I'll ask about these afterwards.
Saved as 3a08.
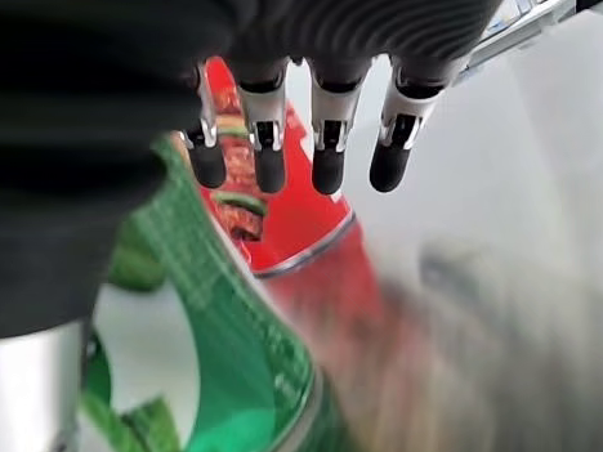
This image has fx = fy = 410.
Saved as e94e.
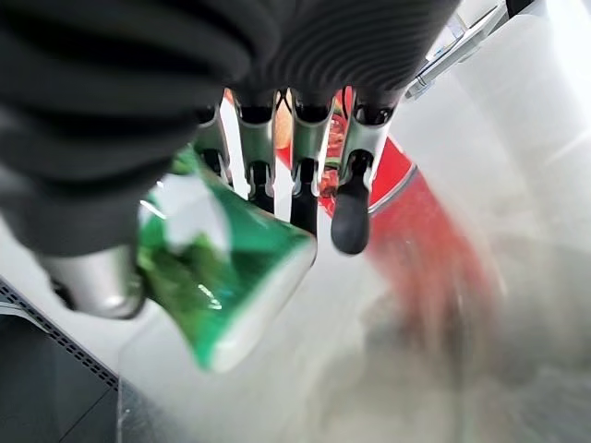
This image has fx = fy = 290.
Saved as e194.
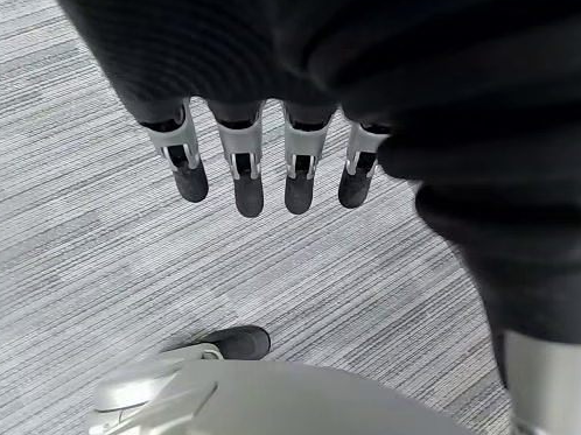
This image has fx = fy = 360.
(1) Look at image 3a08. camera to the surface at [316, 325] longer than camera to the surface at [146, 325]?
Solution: yes
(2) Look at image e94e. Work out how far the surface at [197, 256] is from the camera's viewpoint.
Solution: ~8.4 cm
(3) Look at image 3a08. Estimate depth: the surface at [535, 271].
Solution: ~16.9 cm
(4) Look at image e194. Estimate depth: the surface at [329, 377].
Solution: ~14.1 cm
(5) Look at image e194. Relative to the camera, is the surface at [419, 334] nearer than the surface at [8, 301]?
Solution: no
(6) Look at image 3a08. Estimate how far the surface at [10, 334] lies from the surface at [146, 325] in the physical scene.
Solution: ~7.1 cm
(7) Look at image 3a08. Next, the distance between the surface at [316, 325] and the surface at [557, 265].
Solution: ~10.5 cm
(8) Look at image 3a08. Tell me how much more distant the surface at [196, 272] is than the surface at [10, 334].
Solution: ~8.1 cm
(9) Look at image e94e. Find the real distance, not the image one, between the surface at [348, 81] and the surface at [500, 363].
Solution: ~14.2 cm
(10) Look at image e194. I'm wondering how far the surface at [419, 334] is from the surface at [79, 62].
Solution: ~68.5 cm
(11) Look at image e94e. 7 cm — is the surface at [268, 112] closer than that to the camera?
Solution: no
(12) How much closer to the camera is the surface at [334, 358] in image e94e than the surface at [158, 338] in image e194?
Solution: 31.1 cm
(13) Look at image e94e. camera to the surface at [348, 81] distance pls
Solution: ~7.9 cm
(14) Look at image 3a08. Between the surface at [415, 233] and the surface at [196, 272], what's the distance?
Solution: ~13.6 cm
